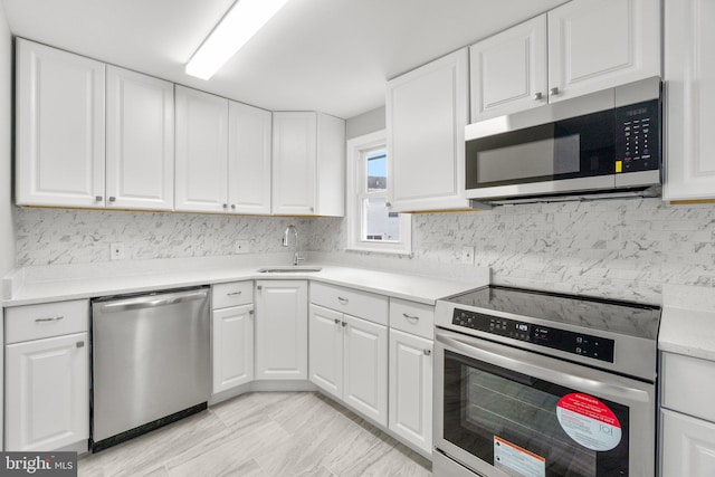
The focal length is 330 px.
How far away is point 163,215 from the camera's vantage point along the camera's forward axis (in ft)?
8.53

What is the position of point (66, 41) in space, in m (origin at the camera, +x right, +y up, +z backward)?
(-1.63, 1.10, -1.83)

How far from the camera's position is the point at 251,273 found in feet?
8.45

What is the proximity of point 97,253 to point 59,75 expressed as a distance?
1130 mm

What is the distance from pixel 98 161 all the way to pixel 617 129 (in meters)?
2.74

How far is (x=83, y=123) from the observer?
6.48 feet

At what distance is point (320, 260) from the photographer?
11.0ft

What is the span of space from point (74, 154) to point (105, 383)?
4.42 ft

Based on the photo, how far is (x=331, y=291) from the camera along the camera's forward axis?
227cm

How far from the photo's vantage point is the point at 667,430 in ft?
3.46

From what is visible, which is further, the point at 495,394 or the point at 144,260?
the point at 144,260

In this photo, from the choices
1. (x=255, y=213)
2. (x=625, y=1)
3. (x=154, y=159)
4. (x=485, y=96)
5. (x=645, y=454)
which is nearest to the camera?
(x=645, y=454)

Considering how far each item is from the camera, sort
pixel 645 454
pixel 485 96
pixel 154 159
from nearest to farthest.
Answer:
pixel 645 454, pixel 485 96, pixel 154 159

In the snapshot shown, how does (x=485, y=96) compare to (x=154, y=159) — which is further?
(x=154, y=159)

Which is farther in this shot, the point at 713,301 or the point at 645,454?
the point at 713,301

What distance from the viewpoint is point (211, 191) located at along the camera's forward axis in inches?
99.3

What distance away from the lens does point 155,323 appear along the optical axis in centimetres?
199

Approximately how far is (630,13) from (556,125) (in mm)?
472

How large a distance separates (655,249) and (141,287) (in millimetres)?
2719

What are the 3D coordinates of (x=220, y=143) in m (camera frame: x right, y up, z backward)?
(-1.07, 0.75, -2.57)

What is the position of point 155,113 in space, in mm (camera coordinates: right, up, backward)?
(-1388, 861, -2252)

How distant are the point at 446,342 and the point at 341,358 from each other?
88 centimetres

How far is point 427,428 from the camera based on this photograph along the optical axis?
5.56ft
